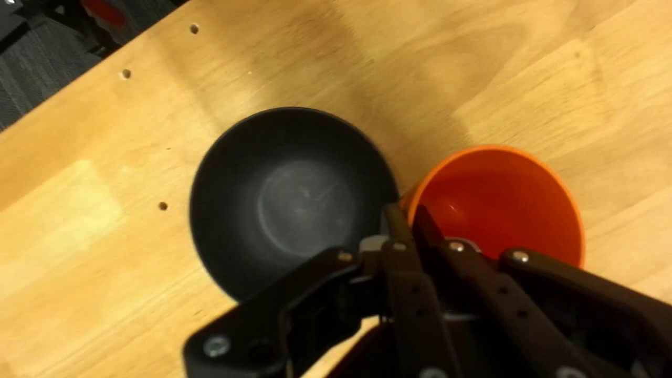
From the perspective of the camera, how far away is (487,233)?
21.8cm

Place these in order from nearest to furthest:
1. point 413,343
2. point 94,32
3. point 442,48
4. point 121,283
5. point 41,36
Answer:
point 413,343
point 442,48
point 121,283
point 94,32
point 41,36

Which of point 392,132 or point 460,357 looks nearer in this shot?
point 460,357

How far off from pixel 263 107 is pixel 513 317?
0.323 meters

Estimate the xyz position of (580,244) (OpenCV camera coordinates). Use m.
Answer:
(0.099, 0.022, 0.157)

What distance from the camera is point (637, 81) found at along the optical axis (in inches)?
13.22

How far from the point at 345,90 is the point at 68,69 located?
120.8 centimetres

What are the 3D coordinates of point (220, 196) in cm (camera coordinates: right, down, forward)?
(-10.2, 0.5, 33.8)

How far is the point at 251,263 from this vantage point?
35.4 cm

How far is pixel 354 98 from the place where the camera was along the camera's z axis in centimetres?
36.2

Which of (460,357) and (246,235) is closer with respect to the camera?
(460,357)

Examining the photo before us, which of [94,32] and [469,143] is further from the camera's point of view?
[94,32]

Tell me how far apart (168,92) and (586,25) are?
0.389m

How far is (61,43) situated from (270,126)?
1.241m

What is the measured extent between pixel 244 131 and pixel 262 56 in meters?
0.096

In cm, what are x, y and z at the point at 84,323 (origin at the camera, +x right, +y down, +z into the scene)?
(-26.4, 13.9, 40.4)

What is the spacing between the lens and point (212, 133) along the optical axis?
377mm

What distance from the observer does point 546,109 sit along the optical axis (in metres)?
0.345

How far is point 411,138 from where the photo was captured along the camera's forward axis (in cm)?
35.9

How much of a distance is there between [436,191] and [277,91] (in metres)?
0.205

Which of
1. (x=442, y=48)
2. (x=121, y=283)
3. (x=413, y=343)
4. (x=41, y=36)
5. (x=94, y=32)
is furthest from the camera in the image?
(x=41, y=36)

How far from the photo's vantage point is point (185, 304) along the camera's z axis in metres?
0.391

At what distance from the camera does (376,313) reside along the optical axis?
4.96 inches
